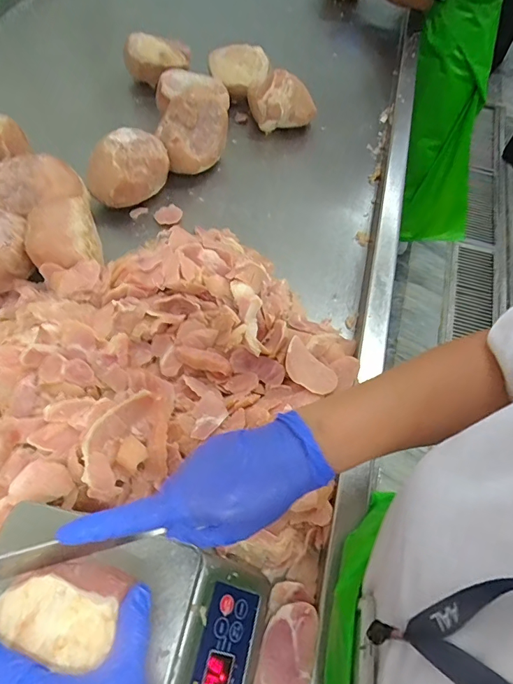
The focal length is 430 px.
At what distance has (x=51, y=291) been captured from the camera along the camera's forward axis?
1.919 ft

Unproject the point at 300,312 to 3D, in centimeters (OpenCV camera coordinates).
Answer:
(7.0, -4.6, 66.9)

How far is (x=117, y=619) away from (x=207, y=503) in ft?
0.320

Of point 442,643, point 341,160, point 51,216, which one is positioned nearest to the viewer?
point 442,643

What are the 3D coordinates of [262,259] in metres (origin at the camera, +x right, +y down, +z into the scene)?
(0.010, -0.142, 0.730)

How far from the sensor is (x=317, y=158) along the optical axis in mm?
897

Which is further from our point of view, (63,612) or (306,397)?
(306,397)

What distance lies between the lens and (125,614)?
0.954 ft

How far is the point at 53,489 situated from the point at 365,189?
73.4 cm

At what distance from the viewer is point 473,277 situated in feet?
6.008

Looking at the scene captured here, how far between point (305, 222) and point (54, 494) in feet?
1.941

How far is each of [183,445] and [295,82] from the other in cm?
78.6

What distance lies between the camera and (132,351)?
55.9cm

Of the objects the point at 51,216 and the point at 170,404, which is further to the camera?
the point at 51,216

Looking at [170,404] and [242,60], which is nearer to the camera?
[170,404]

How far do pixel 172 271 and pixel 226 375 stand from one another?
0.530ft

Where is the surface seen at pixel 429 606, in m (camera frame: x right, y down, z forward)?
(0.092, 0.140, 0.226)

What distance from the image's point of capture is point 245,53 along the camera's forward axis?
0.989 m

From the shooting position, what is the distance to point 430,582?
23.2 cm

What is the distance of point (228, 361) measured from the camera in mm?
579

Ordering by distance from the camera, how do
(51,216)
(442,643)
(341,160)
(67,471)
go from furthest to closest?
(341,160) → (51,216) → (67,471) → (442,643)

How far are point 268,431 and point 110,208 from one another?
0.604m

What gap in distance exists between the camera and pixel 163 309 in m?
0.586
